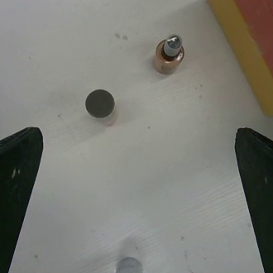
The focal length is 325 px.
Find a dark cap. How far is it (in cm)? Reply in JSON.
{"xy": [100, 103], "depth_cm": 33.3}
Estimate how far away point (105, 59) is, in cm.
45.7
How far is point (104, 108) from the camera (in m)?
0.332
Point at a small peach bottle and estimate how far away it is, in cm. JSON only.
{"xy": [169, 54], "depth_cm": 38.5}
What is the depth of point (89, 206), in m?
0.428
